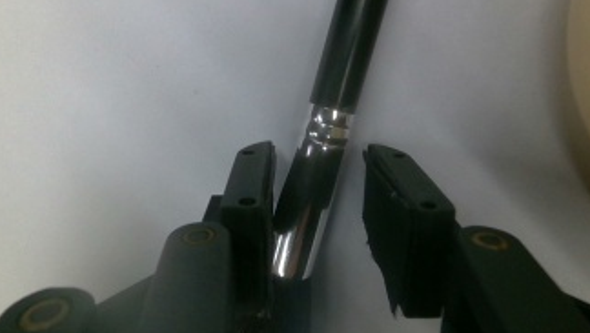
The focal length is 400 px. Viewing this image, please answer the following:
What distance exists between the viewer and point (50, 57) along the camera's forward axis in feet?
0.38

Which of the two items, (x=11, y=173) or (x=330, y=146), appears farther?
(x=11, y=173)

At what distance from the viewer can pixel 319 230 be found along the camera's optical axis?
9.2cm

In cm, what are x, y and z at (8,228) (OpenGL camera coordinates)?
(-9.8, -2.1, -13.3)

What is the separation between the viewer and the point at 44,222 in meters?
0.13

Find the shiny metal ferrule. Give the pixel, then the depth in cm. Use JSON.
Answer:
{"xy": [314, 199], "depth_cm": 8.9}

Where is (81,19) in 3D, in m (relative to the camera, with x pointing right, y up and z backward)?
(-0.063, 0.044, -0.113)

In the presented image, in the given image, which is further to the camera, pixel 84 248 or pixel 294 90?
pixel 84 248

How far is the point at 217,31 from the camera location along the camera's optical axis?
10.8 cm

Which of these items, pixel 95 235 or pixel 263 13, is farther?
pixel 95 235

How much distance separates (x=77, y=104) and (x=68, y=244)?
1.87 inches

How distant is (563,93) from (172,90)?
10.4 centimetres

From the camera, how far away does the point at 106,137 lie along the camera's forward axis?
120mm

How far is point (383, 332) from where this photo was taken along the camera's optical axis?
0.12 metres

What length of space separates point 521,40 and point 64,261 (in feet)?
0.50

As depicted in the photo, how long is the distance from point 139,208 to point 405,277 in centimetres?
8.6

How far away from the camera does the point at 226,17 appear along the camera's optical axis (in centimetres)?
10.7

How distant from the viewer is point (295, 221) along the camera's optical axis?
9.0 cm
